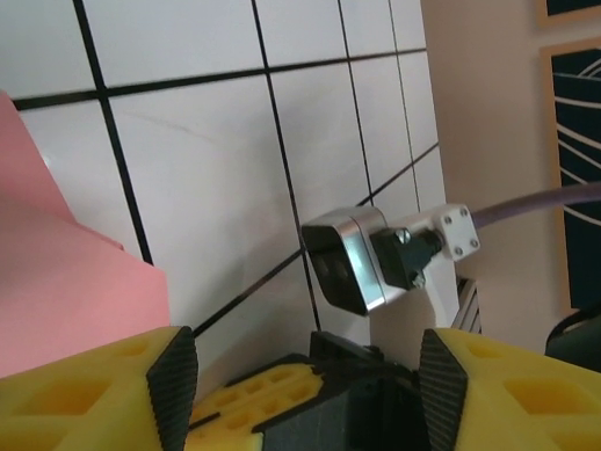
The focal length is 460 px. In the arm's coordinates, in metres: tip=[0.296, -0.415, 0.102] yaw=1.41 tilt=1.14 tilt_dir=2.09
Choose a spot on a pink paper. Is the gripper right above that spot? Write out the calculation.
Pink paper: pixel (31, 291)
Going straight down, the gripper lands at: (55, 314)
Gap right in the image ≈ -0.007 m
Gap up in the image ≈ 0.008 m
Image right, in the arm's axes = (cos(yaw), sin(yaw)) = (cos(1.41), sin(1.41)) = (0.160, 0.987)
Image up, in the arm's axes = (-sin(yaw), cos(yaw)) = (-0.987, 0.160)
Move = gap right * image right + gap up * image up = -0.007 * (0.160, 0.987) + 0.008 * (-0.987, 0.160) = (-0.009, -0.006) m
Target = tip + move = (0.296, -0.415) + (-0.009, -0.006) = (0.287, -0.421) m
Length of the move = sqrt((-0.009)^2 + (-0.006)^2) = 0.011 m
Lined up (within 0.02 m)? 0.011 < 0.02, so yes
